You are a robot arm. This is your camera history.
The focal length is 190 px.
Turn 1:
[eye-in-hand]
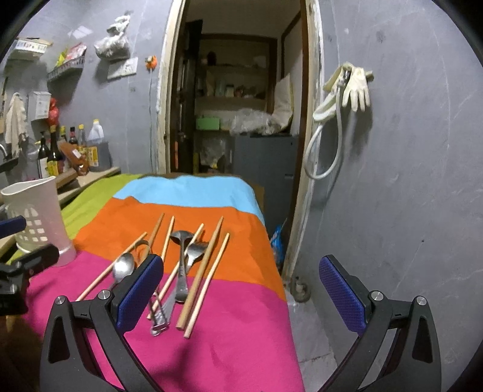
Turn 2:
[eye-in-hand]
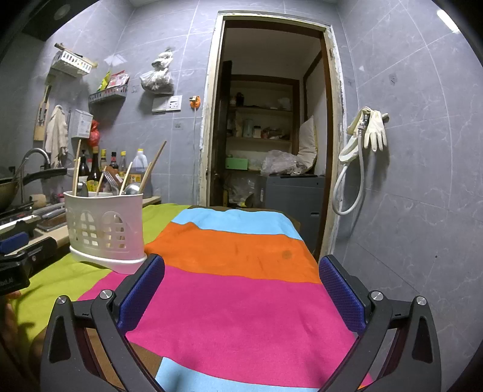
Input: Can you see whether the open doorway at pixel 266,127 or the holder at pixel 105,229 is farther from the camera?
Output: the open doorway
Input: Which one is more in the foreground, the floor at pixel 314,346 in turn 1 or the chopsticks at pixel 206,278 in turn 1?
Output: the chopsticks
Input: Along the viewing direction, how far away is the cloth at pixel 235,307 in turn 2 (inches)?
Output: roughly 8.2 inches
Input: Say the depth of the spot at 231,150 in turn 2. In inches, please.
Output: roughly 85.3 inches
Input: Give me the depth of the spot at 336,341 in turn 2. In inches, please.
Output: roughly 5.6 inches
